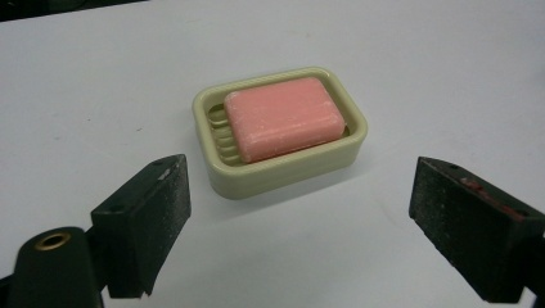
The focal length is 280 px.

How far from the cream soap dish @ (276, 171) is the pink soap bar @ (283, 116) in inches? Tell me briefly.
About 1.5 inches, straight-line.
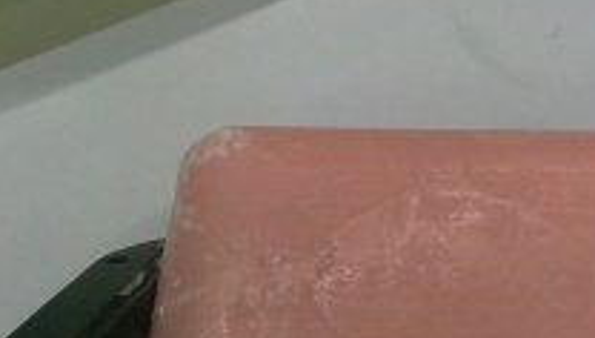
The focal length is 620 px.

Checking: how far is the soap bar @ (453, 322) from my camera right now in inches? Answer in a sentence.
That's 2.6 inches.
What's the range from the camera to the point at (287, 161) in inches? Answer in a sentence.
I'd estimate 3.1 inches.
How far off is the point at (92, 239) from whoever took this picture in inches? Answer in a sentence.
It's roughly 4.8 inches from the lens.
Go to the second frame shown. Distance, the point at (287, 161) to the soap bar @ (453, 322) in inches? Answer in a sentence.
It comes to 1.1 inches.
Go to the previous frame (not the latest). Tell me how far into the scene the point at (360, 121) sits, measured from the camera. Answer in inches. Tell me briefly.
8.3 inches.
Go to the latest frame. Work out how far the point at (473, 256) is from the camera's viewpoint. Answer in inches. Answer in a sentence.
The point at (473, 256) sits about 2.7 inches away.
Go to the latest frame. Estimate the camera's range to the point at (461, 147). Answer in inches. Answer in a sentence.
I'd say 3.1 inches.
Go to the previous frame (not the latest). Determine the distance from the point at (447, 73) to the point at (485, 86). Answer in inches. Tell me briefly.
Roughly 1.6 inches in a straight line.
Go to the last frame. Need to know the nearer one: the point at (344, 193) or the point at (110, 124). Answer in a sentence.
That would be the point at (344, 193).
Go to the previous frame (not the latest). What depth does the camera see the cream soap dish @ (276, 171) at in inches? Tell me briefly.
Maybe 7.5 inches.
